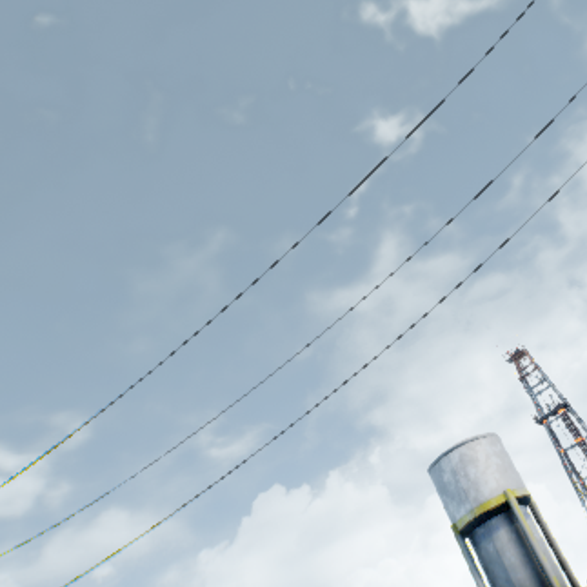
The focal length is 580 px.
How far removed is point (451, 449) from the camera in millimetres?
28916

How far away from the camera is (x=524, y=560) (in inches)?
1019

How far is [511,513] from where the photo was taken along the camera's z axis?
27091mm

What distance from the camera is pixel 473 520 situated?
89.8 ft

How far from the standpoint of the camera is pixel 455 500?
2824 cm

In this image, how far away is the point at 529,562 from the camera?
25.8 metres

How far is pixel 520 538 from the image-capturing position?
86.6 ft
